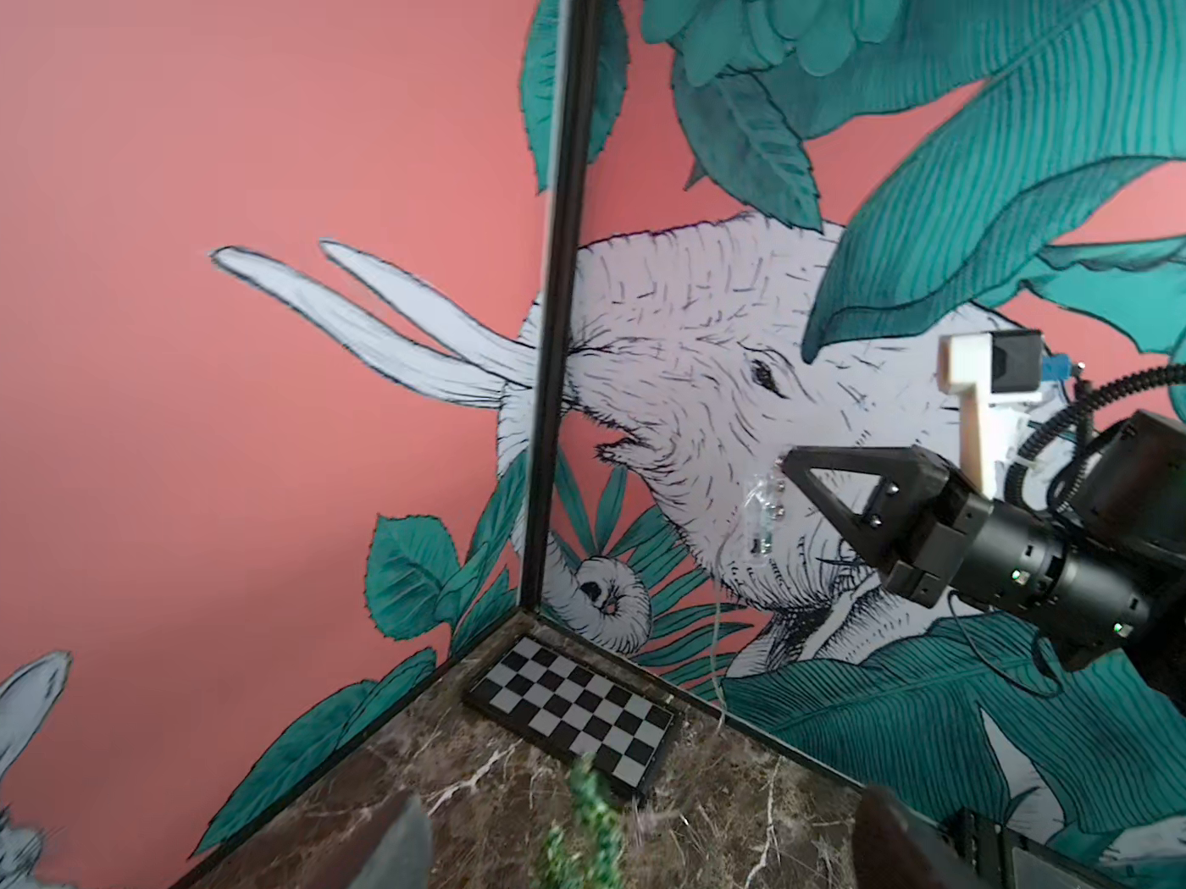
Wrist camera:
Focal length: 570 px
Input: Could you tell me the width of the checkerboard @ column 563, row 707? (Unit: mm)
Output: 132 mm
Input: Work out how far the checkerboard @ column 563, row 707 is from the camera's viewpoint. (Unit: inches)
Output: 31.1 in
